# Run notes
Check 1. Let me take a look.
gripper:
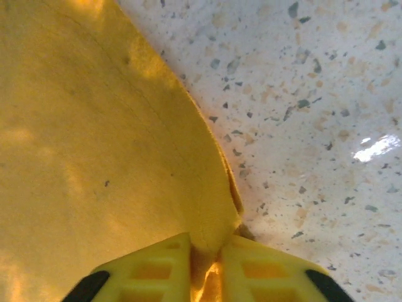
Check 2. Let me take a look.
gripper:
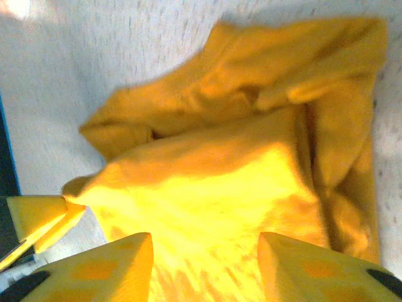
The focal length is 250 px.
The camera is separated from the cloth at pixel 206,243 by 0.17 m.
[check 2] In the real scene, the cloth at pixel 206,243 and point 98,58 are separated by 0.22 m, point to point.
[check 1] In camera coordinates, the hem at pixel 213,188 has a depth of 0.08 m.
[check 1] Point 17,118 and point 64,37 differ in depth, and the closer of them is point 64,37.
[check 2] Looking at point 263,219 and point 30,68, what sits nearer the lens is point 263,219.
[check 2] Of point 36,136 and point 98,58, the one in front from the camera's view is point 98,58.
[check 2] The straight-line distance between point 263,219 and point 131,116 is 0.16 m.
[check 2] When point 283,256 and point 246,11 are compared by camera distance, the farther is point 246,11.
